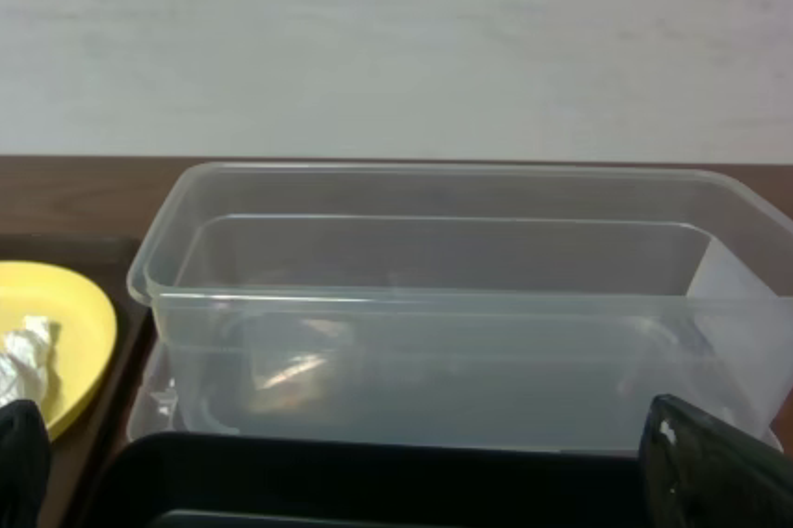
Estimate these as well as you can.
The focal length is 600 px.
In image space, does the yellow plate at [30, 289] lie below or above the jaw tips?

Above

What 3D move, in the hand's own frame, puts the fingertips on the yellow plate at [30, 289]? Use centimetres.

Left 20.1 centimeters, down 12.7 centimeters, forward 27.0 centimeters

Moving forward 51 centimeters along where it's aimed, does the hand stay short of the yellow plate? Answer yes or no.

No

